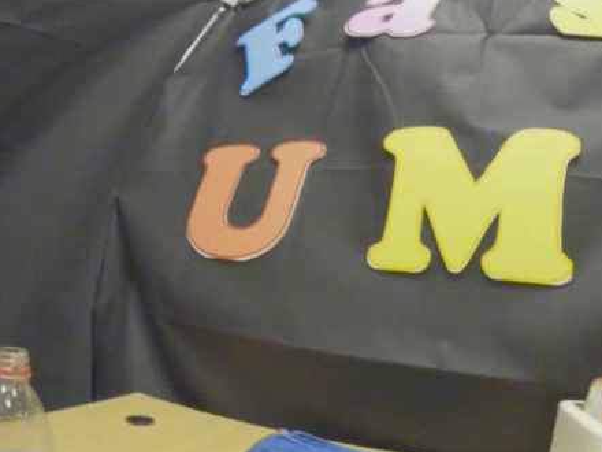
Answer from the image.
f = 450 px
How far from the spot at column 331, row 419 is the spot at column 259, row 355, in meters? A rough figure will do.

0.19 meters or so.

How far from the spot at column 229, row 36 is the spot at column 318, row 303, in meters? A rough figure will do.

1.04 meters or so.

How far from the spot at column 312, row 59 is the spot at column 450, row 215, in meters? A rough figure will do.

0.61 meters or so.

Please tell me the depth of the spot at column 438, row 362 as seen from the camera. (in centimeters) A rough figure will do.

Looks like 63 centimeters.

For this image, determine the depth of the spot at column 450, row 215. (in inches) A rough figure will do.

The camera is 28 inches from the spot at column 450, row 215.

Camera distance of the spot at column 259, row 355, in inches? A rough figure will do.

Looks like 31 inches.

